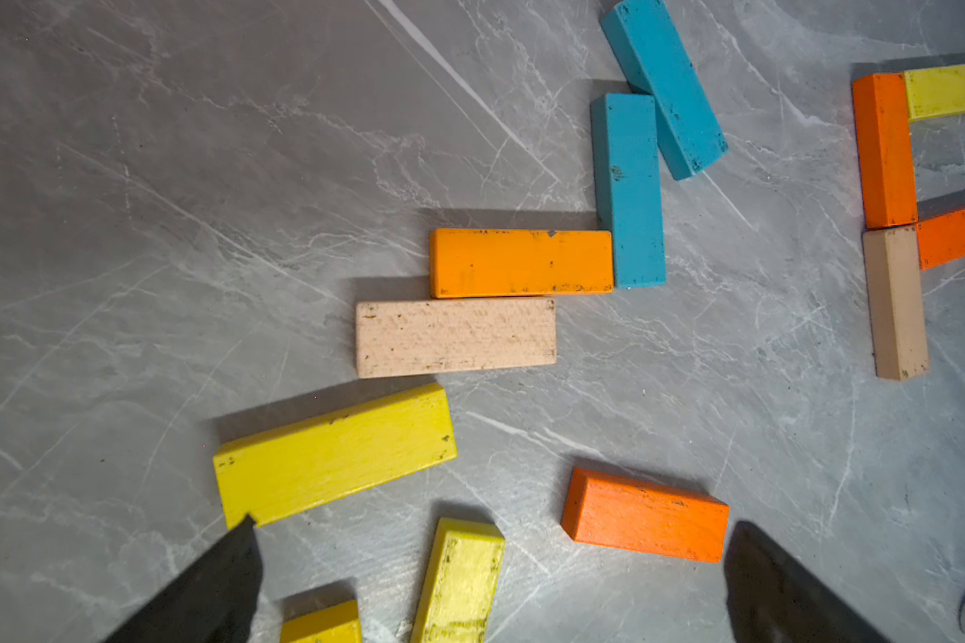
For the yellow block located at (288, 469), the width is 31 mm.
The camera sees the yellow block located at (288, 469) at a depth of 180 mm.
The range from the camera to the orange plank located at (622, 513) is 227 mm.
